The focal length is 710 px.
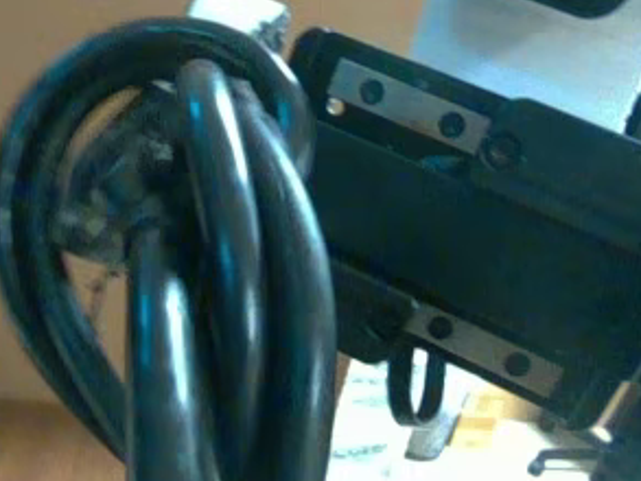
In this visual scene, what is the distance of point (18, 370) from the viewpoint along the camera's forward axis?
0.838 m

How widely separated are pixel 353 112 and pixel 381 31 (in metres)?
0.640

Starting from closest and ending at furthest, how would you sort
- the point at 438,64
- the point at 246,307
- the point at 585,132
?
1. the point at 246,307
2. the point at 585,132
3. the point at 438,64

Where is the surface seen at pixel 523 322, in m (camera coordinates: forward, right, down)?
(0.168, 0.046, 0.019)

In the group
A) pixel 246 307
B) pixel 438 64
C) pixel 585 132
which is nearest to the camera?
pixel 246 307

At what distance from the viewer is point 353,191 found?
0.576 ft

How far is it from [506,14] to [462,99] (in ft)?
0.070

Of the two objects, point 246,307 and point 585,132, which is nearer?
point 246,307

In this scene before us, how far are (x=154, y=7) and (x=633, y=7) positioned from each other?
65.3cm

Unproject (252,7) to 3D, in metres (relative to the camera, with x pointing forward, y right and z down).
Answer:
(0.155, -0.015, -0.050)

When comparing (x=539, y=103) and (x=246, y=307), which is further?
(x=539, y=103)

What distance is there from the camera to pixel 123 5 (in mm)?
731

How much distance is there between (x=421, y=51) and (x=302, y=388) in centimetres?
13.2

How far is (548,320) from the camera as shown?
6.55 inches

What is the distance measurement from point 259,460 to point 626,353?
0.119 metres

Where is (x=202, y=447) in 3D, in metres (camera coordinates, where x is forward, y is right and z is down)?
(0.061, -0.010, 0.018)

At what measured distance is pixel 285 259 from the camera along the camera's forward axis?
74mm

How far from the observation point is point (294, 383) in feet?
0.227

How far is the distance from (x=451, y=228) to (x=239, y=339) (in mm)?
108

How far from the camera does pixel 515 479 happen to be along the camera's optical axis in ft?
7.508

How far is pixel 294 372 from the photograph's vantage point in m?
0.070

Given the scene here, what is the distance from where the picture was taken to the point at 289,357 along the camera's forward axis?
70 mm
